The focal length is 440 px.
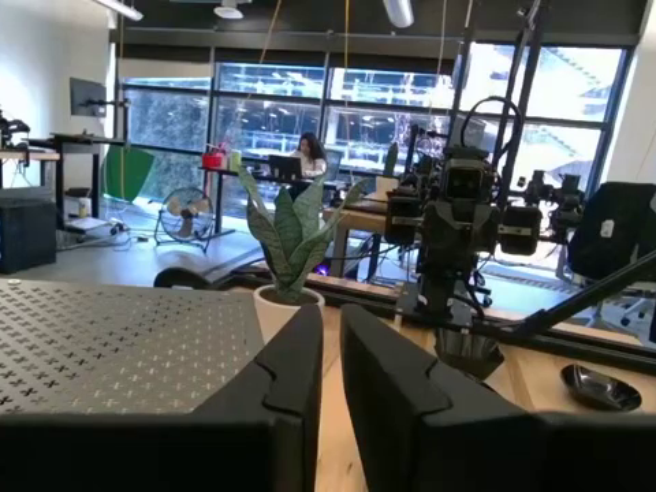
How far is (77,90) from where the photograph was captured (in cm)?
425.7

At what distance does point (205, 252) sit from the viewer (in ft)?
13.97

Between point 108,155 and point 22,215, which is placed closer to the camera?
point 22,215

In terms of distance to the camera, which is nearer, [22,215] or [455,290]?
[455,290]

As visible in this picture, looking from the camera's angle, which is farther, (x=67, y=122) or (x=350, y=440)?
(x=67, y=122)

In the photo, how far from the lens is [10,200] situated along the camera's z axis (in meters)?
3.26

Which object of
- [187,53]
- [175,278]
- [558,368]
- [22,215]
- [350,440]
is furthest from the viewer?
[187,53]

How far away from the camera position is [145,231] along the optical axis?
471.2 centimetres

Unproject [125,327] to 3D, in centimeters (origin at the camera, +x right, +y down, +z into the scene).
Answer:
(-13.6, 5.5, 28.5)

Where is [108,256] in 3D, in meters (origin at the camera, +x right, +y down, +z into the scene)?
(-1.992, 0.093, 3.859)

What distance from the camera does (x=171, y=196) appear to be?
475.8 cm

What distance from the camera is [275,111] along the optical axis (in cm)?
453.8

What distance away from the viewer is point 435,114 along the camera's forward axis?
412.9cm

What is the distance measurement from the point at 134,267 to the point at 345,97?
251.6 centimetres

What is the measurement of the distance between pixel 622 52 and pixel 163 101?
429.0 cm

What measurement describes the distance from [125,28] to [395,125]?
3.25m

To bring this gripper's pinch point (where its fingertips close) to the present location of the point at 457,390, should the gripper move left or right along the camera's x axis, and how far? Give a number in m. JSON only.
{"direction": "right", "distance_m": 0.018}

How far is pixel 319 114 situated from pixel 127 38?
2.42m

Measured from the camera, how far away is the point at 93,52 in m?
4.39

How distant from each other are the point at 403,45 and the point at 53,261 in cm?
361.5

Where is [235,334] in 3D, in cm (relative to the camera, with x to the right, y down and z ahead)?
(-6.5, 6.2, 30.4)

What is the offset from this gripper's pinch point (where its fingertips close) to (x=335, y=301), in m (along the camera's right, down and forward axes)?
(0.011, 0.080, 0.695)

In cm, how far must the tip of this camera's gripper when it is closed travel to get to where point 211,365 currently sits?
16.7

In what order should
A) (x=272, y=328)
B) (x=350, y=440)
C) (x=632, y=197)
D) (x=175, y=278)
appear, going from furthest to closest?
(x=632, y=197), (x=175, y=278), (x=272, y=328), (x=350, y=440)

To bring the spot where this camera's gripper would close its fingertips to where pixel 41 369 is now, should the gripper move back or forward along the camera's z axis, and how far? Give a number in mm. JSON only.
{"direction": "forward", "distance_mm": 110}

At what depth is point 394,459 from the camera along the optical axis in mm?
70

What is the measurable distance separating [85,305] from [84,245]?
437.1 cm
